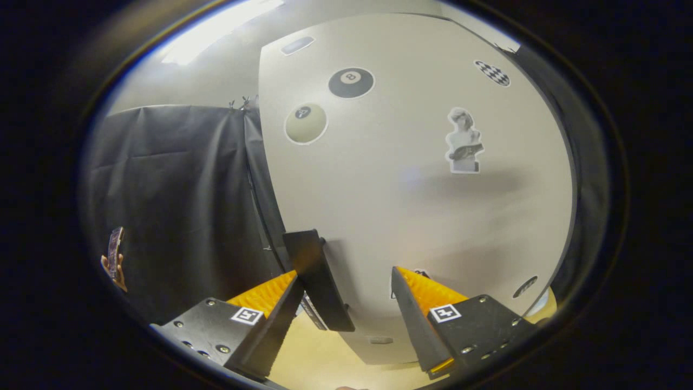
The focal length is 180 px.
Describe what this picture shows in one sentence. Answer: A fisheye view shows a two-fingered gripper with black and orange jaws reaching toward a dark handle on a large pale panel decorated with stickers, with black curtains beside it.
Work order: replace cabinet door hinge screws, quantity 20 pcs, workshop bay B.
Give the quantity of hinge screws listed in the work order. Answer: 20 pcs
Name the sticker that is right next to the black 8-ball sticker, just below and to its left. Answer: A pale round ball sticker
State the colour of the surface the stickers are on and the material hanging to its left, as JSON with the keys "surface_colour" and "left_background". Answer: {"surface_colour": "off-white", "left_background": "black curtain"}
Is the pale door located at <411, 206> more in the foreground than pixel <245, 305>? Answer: No
